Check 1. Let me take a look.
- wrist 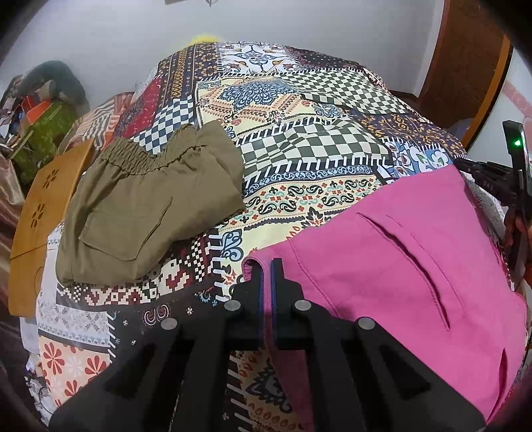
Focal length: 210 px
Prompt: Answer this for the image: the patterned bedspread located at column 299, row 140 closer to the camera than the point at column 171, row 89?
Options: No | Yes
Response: Yes

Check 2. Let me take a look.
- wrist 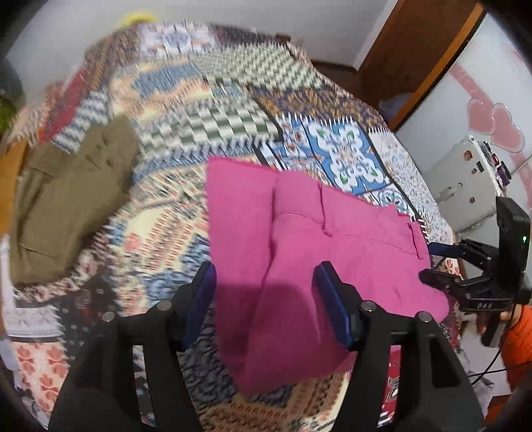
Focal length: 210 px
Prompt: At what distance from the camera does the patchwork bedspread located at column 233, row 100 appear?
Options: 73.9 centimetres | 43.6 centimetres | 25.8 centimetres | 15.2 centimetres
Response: 25.8 centimetres

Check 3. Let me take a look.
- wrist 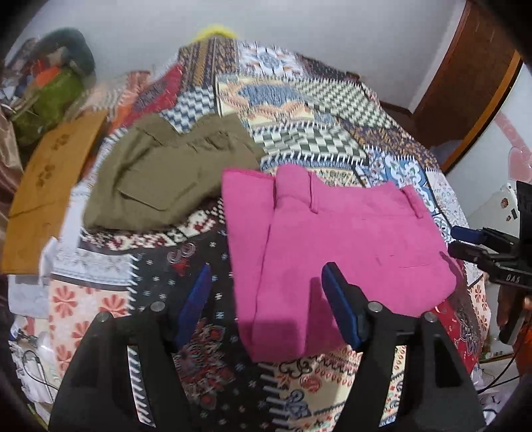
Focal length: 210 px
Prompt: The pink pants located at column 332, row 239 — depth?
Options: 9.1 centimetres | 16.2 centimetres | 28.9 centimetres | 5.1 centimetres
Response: 16.2 centimetres

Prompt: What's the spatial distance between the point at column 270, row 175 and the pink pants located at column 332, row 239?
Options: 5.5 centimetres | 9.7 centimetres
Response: 9.7 centimetres

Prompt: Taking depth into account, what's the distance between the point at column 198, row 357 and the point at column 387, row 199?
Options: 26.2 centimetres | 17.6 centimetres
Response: 26.2 centimetres

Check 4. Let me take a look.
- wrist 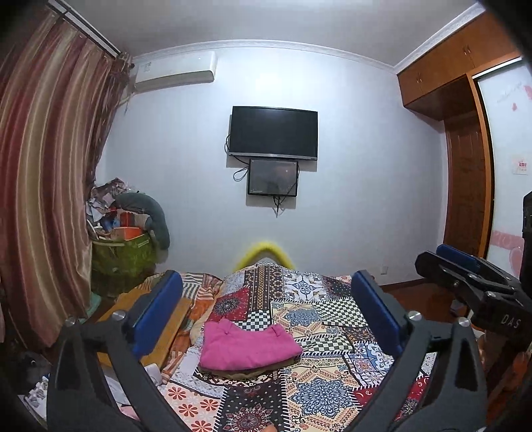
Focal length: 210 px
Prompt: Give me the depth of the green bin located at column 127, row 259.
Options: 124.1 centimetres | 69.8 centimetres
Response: 124.1 centimetres

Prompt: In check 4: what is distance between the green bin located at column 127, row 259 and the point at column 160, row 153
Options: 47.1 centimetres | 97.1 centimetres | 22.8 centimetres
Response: 97.1 centimetres

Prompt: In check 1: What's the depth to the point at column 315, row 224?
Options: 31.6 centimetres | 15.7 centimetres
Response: 15.7 centimetres

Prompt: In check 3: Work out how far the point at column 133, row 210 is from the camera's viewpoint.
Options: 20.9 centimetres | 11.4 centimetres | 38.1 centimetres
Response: 20.9 centimetres

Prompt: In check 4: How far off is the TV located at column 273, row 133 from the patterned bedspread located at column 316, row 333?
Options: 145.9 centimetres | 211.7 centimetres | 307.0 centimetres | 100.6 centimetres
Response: 145.9 centimetres

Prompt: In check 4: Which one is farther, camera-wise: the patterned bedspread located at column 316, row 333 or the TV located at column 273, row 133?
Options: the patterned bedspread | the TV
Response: the TV

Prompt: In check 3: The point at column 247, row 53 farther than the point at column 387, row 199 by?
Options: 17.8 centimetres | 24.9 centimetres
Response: 24.9 centimetres

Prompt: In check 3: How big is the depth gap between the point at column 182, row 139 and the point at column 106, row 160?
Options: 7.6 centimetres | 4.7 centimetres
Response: 7.6 centimetres

